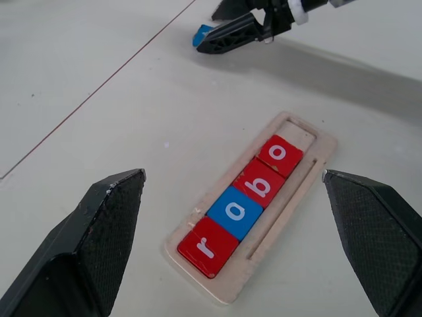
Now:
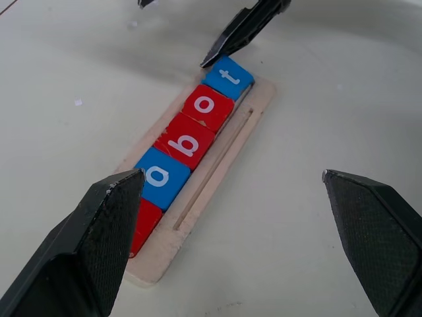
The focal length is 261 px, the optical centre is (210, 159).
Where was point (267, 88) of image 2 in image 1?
[330, 141]
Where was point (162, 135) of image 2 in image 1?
[240, 177]
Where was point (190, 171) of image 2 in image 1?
[263, 209]
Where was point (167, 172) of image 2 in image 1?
[243, 209]
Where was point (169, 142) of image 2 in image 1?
[246, 183]
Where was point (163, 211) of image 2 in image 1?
[239, 241]
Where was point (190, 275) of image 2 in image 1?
[260, 300]
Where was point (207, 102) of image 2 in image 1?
[279, 150]
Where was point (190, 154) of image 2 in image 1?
[263, 195]
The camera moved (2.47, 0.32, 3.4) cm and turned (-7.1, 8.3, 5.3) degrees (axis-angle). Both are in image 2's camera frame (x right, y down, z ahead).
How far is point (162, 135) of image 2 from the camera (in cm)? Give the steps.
Match in image 1: (240, 177)
Lens distortion: small
Without the rotation = (240, 177) rotated by (7.1, -8.3, -5.3) degrees = (202, 144)
Disparity in x = 202 - 162 = 40 px
Pixels from centre = 202 - 210 = -8 px
Depth = (focal length * move right - pixels from centre * move ahead) / disparity = (261 * 2.47 - (-8) * 3.4) / 40 = (644.67 - (-27.2)) / 40 = 671.87 / 40 = 16.8 cm
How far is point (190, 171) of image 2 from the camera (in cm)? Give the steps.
Match in image 1: (263, 209)
Lens distortion: small
Without the rotation = (263, 209) rotated by (7.1, -8.3, -5.3) degrees = (227, 172)
Disparity in x = 227 - 190 = 37 px
Pixels from centre = 227 - 210 = 17 px
Depth = (focal length * move right - pixels from centre * move ahead) / disparity = (261 * 2.47 - 17 * 3.4) / 37 = (644.67 - 57.8) / 37 = 586.87 / 37 = 15.9 cm
